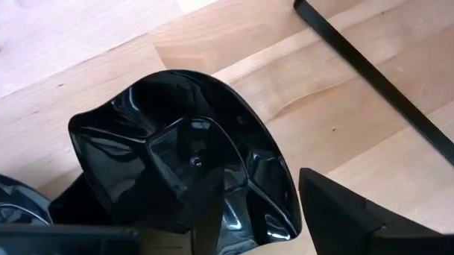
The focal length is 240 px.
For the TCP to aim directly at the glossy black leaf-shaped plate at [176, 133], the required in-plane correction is 35 mm left and 21 mm up.
